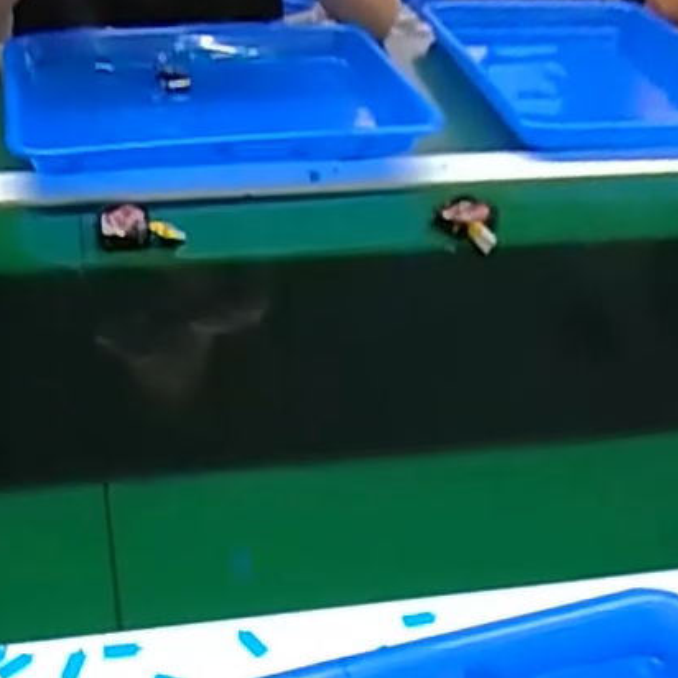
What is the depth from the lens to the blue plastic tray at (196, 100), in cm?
80.3
